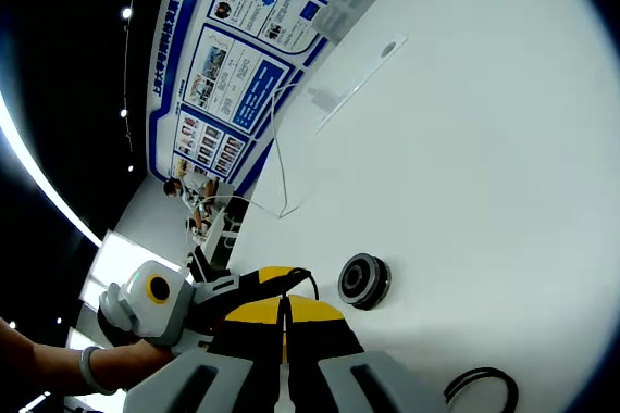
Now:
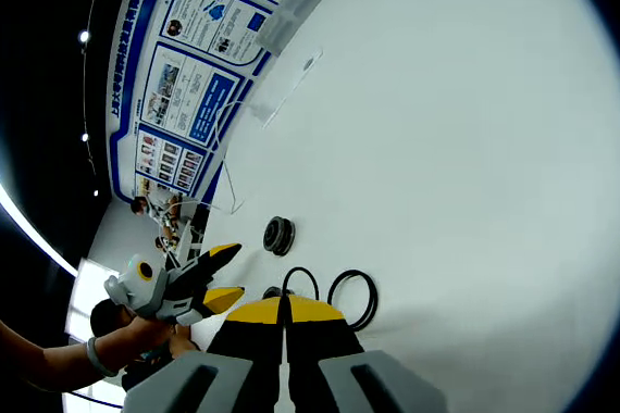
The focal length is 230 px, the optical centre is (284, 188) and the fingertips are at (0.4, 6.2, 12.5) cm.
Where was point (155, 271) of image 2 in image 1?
[172, 290]
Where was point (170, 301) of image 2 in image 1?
[193, 333]
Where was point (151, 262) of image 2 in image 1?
[169, 277]
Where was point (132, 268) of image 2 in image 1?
[139, 284]
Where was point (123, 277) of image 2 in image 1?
[126, 294]
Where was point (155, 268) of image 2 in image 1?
[173, 286]
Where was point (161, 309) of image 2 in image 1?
[179, 343]
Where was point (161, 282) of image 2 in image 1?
[181, 304]
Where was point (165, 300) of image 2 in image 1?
[187, 330]
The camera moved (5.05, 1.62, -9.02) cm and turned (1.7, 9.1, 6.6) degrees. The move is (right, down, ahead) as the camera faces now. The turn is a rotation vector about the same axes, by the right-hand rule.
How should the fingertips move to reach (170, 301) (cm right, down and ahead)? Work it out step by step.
Match in image 1: (193, 333)
Lens distortion: too large to triangulate
Estimated depth ~ 25.4 cm
Right of the camera ~ -15.3 cm
Down from the camera ~ 15.1 cm
Offset = (right, down, depth) - fingertips = (-15.3, 15.1, 25.4) - (0.4, 6.2, 12.5) = (-15.7, 8.9, 12.9) cm
Between the fingers? no
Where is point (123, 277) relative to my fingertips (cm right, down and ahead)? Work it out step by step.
Match in image 1: (126, 294)
Lens distortion: too large to triangulate
Estimated depth ~ 22.8 cm
Right of the camera ~ -20.8 cm
Down from the camera ~ 11.5 cm
Offset = (right, down, depth) - fingertips = (-20.8, 11.5, 22.8) - (0.4, 6.2, 12.5) = (-21.2, 5.3, 10.3) cm
Between the fingers? no
